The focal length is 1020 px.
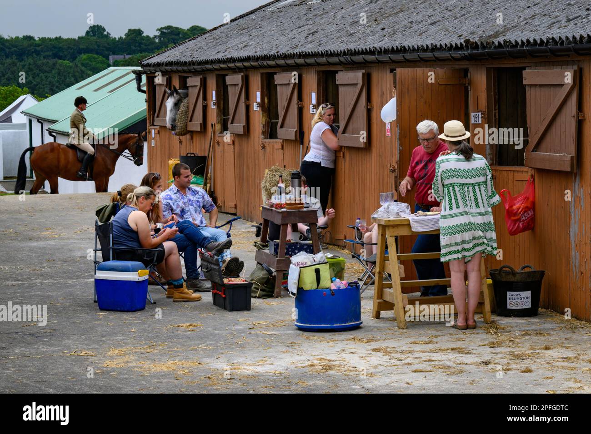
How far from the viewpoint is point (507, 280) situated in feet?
30.3

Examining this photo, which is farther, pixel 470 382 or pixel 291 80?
pixel 291 80

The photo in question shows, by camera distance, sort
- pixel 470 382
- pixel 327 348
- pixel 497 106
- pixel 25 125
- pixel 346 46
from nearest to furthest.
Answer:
pixel 470 382, pixel 327 348, pixel 497 106, pixel 346 46, pixel 25 125

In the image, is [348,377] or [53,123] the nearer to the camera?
[348,377]

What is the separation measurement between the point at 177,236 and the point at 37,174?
53.1 ft

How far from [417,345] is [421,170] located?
2.23 metres

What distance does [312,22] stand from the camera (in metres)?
17.6

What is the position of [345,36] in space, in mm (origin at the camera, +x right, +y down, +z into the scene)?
(722, -2596, 14656)

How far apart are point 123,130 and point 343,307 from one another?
95.9ft

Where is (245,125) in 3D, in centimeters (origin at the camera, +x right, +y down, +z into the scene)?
(-87, -161, 1791)

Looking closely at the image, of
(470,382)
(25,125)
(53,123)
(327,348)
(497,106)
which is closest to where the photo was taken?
(470,382)

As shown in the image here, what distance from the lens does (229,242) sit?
35.3 feet

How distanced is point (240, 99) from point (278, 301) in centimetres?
811

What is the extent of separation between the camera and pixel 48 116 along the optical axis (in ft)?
156

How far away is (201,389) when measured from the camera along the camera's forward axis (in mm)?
6883

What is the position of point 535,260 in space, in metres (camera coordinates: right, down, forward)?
(2.32, 0.42, 9.88)

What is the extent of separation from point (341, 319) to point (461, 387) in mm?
2127

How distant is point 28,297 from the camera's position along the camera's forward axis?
10.7m

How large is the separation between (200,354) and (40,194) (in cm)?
1867

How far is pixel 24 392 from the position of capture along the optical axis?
22.4ft

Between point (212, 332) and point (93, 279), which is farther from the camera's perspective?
point (93, 279)

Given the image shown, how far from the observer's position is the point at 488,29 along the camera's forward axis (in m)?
10.7

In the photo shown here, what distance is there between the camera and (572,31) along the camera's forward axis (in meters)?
8.96
